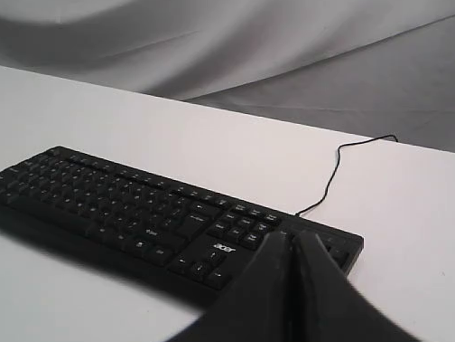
Question: to reach the keyboard located at <132, 213> do the jaws go right? Reply YES or NO.
Answer: NO

Question: tcp to the keyboard located at <132, 213> along the approach axis, how far
In m, please.
Answer: About 0.317 m along the axis.

